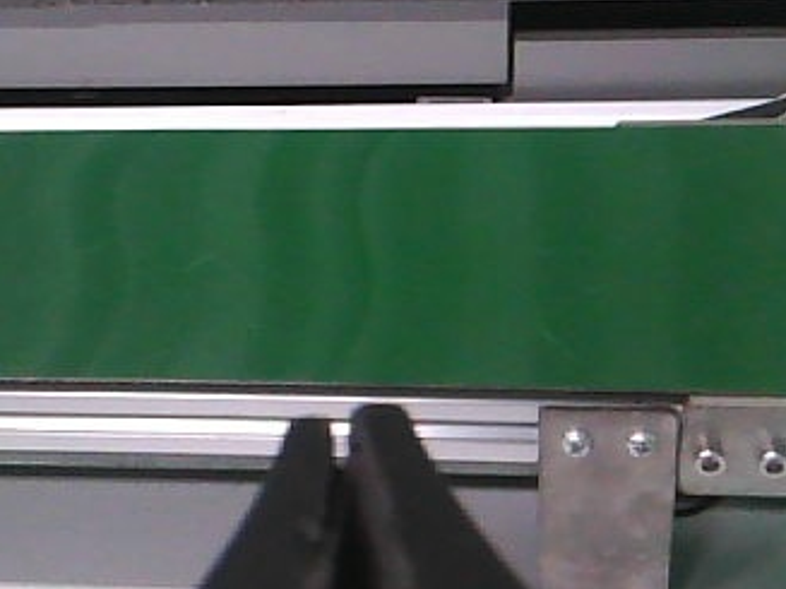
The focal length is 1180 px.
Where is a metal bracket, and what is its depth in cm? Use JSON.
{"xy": [609, 453], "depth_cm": 29.2}
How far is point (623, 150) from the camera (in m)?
0.405
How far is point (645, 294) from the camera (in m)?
0.327
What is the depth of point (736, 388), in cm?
28.9
